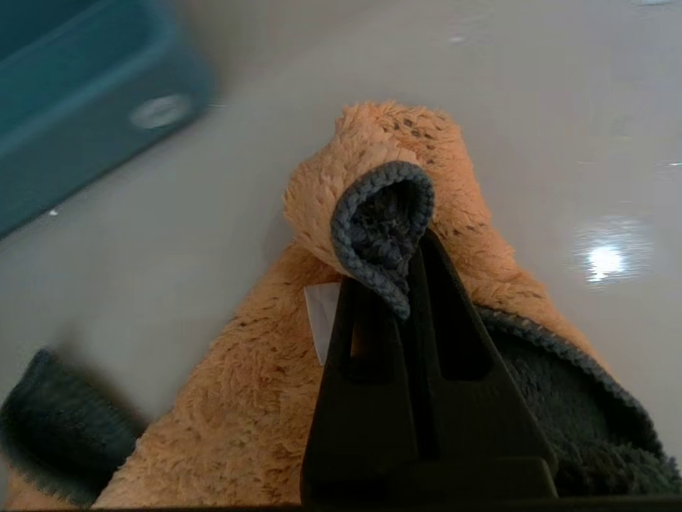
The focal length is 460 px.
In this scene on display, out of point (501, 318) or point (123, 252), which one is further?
point (123, 252)

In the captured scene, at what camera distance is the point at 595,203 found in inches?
6.67

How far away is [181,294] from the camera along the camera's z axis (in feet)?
0.627

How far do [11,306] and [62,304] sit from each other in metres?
0.025

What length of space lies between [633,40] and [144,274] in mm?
224

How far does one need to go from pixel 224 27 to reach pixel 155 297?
0.124 metres

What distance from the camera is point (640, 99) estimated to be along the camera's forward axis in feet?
0.566

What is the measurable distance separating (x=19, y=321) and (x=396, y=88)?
0.192 m

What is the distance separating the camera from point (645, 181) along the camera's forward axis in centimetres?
16.8

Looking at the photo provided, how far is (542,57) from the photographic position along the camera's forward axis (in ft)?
0.595

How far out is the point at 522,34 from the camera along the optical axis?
0.605 feet

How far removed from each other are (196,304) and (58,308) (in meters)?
0.064

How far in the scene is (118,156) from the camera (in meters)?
0.195

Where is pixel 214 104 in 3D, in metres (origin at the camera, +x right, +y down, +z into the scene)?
(-0.055, -0.067, 0.201)

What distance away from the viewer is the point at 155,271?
0.195 m

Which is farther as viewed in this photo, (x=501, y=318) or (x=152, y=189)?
(x=152, y=189)

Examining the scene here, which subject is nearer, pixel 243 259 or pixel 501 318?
pixel 501 318

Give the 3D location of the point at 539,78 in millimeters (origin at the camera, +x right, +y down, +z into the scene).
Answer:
(81, -72, 180)

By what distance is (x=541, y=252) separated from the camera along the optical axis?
0.170 metres

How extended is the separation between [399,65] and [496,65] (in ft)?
0.131

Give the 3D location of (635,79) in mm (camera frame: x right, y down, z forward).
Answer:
(117, -71, 174)
